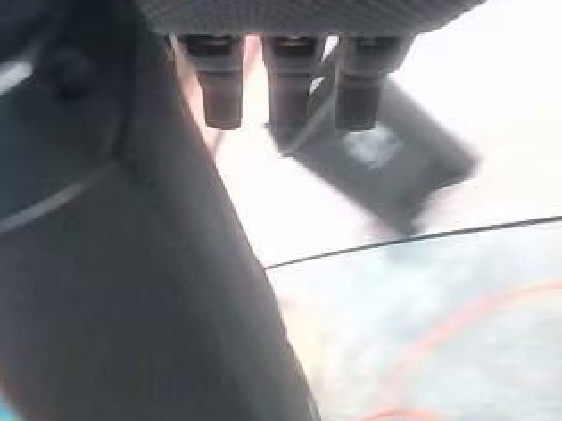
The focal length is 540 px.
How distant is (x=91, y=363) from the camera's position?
71 millimetres

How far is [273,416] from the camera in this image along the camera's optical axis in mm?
85

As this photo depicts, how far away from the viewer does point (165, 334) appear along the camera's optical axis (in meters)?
0.072

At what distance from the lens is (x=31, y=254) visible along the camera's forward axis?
0.062 meters

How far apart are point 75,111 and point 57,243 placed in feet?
0.052

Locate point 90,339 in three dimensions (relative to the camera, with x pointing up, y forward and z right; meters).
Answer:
(-0.017, 0.069, -0.025)

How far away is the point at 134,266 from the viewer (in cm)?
6.6

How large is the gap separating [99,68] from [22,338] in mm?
36

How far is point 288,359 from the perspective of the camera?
0.088 metres

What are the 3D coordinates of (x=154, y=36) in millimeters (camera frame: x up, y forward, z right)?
(22, 65, -16)

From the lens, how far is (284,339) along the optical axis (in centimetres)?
8.7

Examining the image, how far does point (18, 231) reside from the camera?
2.37 inches

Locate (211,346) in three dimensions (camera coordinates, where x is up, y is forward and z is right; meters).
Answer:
(-0.019, 0.075, -0.010)

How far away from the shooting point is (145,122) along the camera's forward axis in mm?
63
